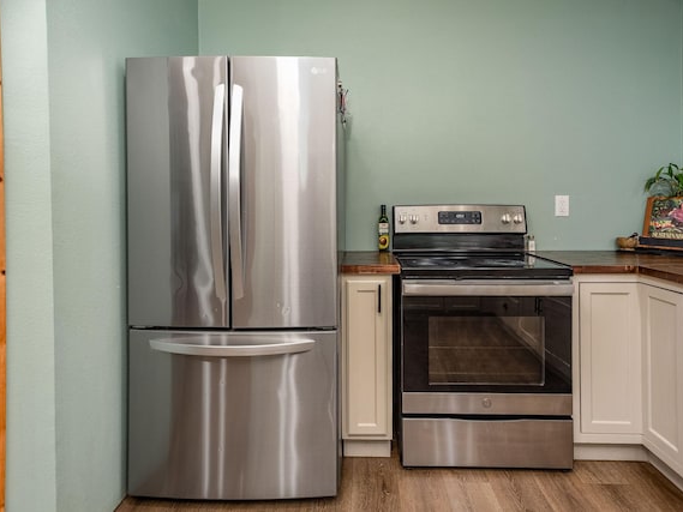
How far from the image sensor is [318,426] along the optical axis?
5.89 feet

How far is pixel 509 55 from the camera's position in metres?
2.60

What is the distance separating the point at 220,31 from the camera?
2.68 meters

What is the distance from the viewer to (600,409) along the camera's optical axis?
202 centimetres

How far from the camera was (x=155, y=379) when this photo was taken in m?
1.80

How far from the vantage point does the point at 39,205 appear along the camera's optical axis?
140cm

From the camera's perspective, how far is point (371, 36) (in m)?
2.62

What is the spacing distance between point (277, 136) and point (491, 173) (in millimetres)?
1412

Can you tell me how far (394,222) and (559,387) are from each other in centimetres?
116

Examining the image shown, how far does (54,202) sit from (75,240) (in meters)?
0.15

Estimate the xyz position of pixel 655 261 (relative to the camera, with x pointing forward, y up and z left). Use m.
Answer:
(2.07, -0.03, -1.43)

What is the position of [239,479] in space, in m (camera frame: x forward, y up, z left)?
(1.79, -0.86, 0.39)

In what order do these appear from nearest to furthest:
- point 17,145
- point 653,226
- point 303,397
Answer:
point 17,145 < point 303,397 < point 653,226

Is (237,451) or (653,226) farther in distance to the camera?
(653,226)

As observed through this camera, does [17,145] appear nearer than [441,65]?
Yes

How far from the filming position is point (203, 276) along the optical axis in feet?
5.79

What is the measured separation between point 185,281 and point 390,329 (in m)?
0.91

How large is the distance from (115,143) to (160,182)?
0.21 m

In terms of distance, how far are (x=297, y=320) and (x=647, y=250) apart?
1.97 meters

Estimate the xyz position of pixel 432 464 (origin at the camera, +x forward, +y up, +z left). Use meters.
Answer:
(2.02, -0.92, -0.40)

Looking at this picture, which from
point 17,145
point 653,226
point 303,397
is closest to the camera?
point 17,145

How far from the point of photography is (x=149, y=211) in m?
1.78

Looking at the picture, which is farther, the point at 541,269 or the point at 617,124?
the point at 617,124
